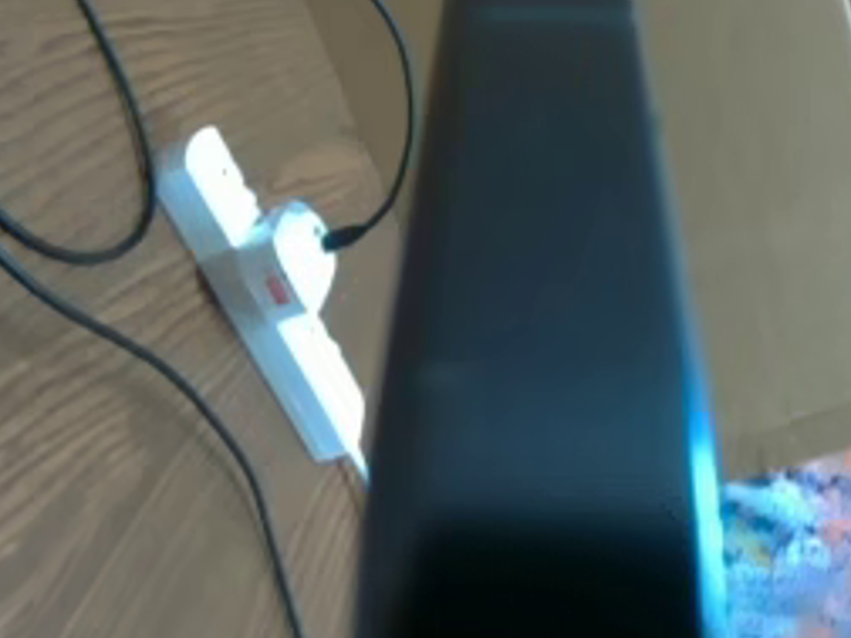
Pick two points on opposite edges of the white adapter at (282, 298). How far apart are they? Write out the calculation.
Physical size ≈ 6.1 cm
Endpoints: (237, 326), (333, 269)
Size in pixels = sqrt((333 - 237)^2 + (326 - 269)^2) = 112 px
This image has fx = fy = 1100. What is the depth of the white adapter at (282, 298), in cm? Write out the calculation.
Depth = focal length * physical size / size in pixels = 1100 * 6.1 / 112 = 59.9 cm
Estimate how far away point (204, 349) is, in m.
0.562
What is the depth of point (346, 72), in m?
0.968
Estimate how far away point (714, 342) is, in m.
0.993
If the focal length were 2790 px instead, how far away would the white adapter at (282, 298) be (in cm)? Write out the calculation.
Depth = focal length * physical size / size in pixels = 2790 * 6.1 / 112 = 152.0 cm
